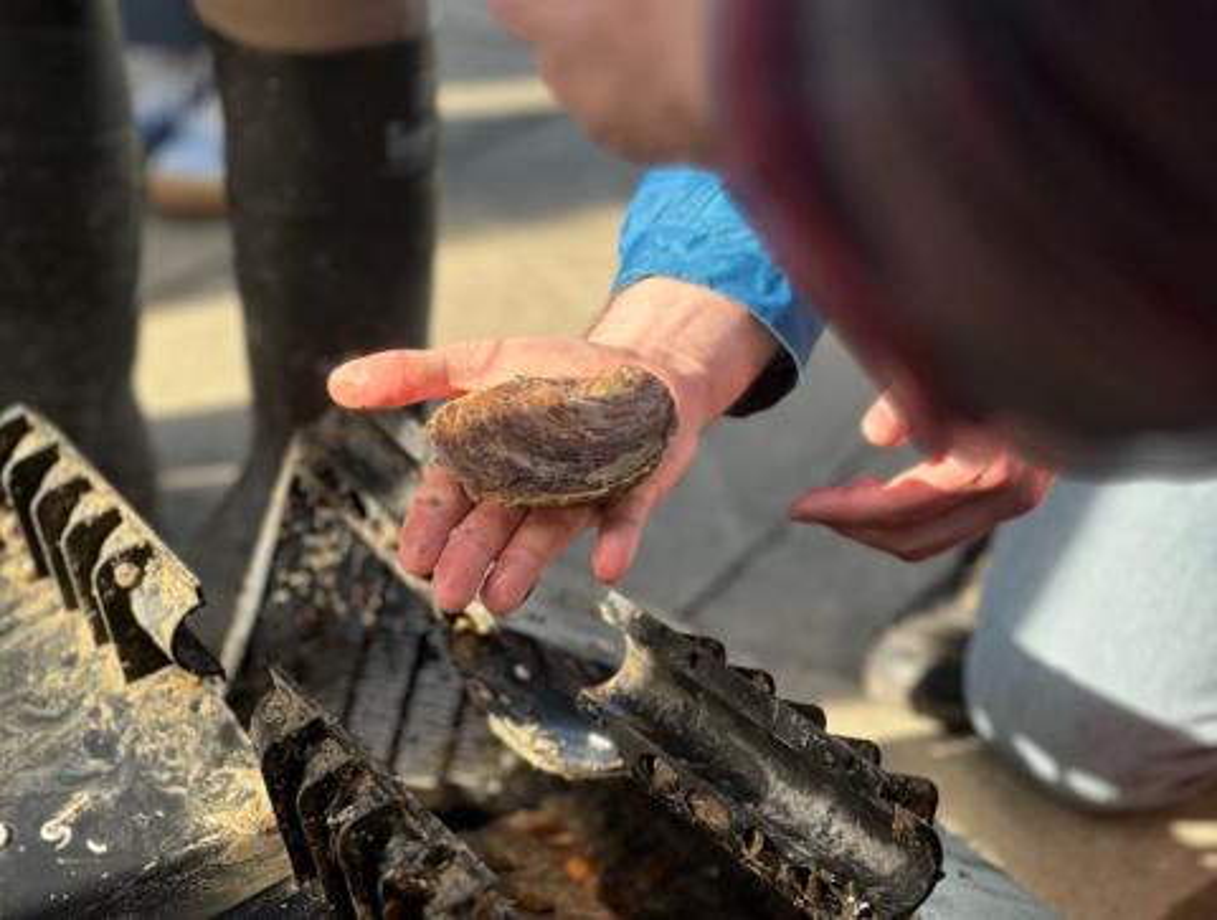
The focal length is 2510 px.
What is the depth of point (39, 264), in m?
1.418
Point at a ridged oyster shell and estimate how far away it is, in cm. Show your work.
Location: (556, 437)
Opposite edges: (437, 452), (673, 421)
Span in pixels = √((673 − 437)² + (452 − 421)²) = 238 px
Actual span ≈ 10.1 cm
Depth = focal length × actual span / span in pixels = 2510 × 10.1 / 238 = 106.5 cm
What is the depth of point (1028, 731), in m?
1.348
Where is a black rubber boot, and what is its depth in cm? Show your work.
Location: (320, 244)
Opposite edges: (219, 645), (361, 51)
Span in pixels = √((361 − 219)² + (645 − 51)²) = 611 px
Actual span ≈ 34.7 cm
Depth = focal length × actual span / span in pixels = 2510 × 34.7 / 611 = 142.5 cm
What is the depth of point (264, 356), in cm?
147.0
